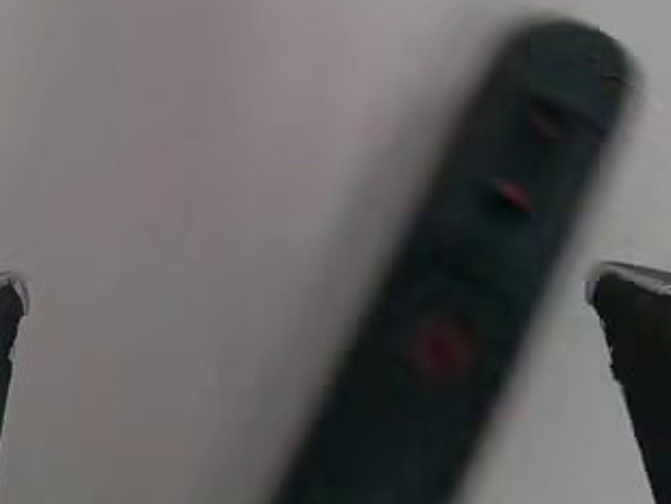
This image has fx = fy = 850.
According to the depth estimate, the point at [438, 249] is 7 inches from the camera.
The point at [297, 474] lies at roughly 7 inches from the camera.
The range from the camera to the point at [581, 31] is 8 inches.
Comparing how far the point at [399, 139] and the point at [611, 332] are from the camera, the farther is the point at [399, 139].
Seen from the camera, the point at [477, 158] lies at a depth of 7 inches.
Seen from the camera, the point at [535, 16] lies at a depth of 8 inches.
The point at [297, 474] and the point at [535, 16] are 5 inches apart.
